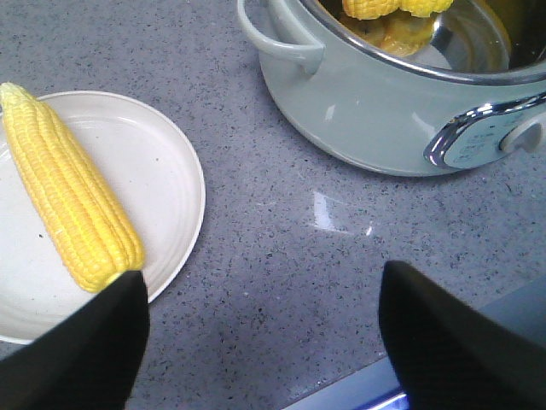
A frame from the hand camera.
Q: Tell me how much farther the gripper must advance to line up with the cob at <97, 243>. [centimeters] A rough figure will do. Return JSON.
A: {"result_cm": 14}
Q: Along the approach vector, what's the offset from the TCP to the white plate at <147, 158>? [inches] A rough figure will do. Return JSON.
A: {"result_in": 9}
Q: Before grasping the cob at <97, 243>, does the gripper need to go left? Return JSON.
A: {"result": true}
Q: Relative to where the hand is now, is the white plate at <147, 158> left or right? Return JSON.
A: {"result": "left"}
